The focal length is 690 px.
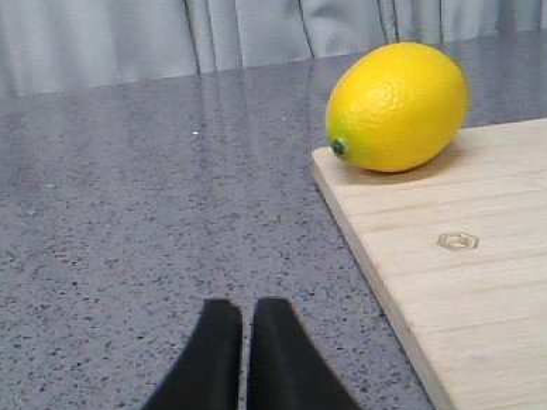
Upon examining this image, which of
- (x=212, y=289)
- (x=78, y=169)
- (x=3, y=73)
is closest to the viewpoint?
(x=212, y=289)

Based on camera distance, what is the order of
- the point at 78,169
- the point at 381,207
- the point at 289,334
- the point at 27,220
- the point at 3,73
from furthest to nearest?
the point at 3,73 > the point at 78,169 > the point at 27,220 > the point at 381,207 > the point at 289,334

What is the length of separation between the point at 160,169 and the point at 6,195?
10.3 centimetres

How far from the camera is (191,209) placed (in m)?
0.412

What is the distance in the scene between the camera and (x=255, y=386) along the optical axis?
3.89 inches

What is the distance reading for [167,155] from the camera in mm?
500

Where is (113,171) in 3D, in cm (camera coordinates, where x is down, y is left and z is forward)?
(-2.4, 11.2, 48.3)

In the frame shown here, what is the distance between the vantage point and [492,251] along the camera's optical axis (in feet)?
0.984

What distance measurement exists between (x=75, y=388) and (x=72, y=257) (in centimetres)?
11.2

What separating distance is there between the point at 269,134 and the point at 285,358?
0.438m

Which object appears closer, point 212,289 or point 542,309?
point 542,309

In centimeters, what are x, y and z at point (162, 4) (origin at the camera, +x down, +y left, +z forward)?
(-20.4, 11.3, 69.2)

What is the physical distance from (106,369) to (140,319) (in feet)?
0.112

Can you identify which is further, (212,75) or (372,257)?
(212,75)

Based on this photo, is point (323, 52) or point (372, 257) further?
point (323, 52)

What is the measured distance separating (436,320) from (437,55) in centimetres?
16.7

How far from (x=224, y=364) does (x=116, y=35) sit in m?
0.655

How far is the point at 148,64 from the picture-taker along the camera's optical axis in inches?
28.22

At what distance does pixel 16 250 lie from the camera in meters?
0.383

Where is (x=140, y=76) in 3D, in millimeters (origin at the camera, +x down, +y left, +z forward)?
(-135, 141, 721)

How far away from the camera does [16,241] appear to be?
0.394 metres

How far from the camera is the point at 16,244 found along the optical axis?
1.280 ft

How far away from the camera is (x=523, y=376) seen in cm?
23.0
